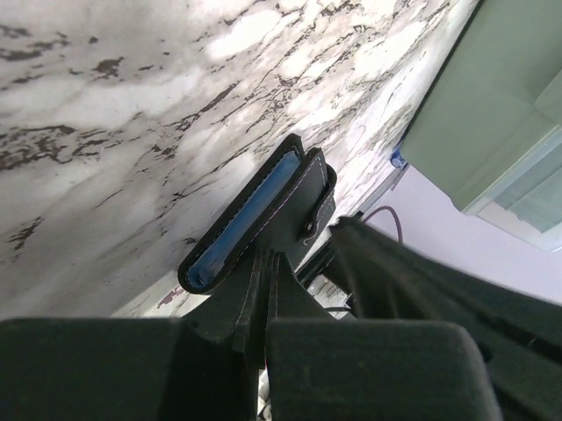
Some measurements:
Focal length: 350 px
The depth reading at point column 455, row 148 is 37.1 centimetres.
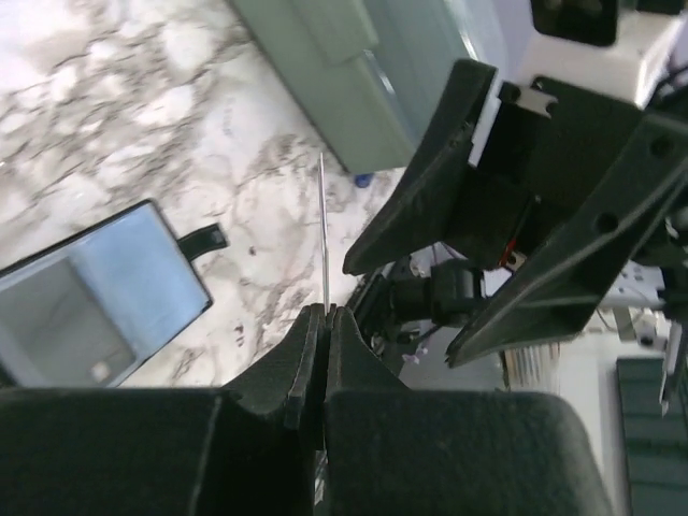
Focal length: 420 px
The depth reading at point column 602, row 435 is 229.8 centimetres.
